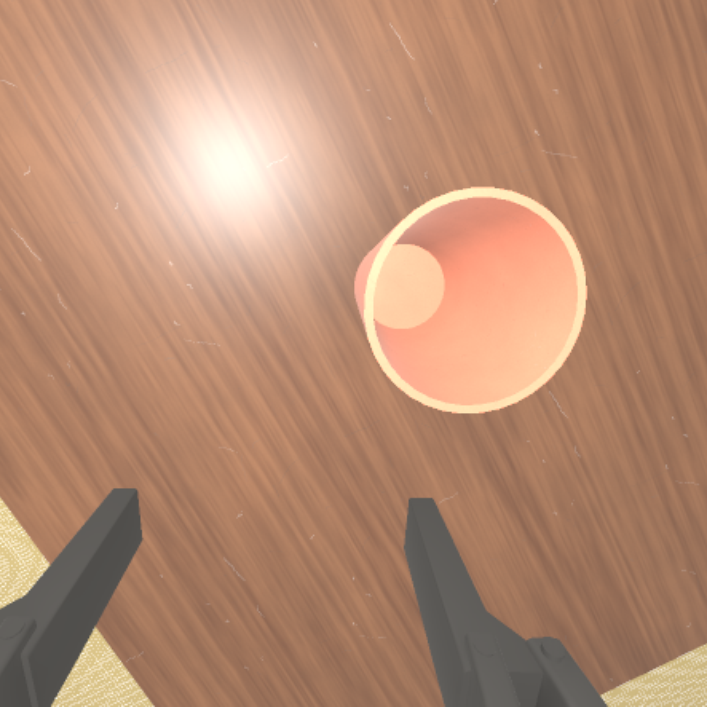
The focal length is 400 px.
axial distance tip to the cup = 7.5 centimetres
pixel (393, 126) forward separation from the gripper tips along the tool axis = 11.4 centimetres
the cup L/R of the fingertips = Right
pixel (393, 126) left-right relation to gripper = Right
